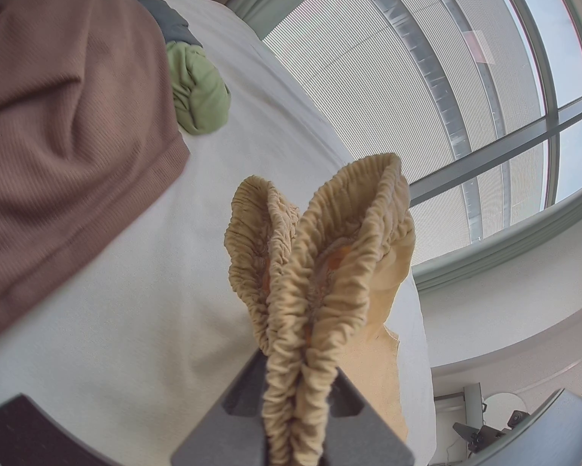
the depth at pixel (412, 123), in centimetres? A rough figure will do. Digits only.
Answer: 102
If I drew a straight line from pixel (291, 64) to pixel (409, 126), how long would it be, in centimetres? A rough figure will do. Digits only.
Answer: 79
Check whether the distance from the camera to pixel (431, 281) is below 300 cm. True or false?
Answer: true
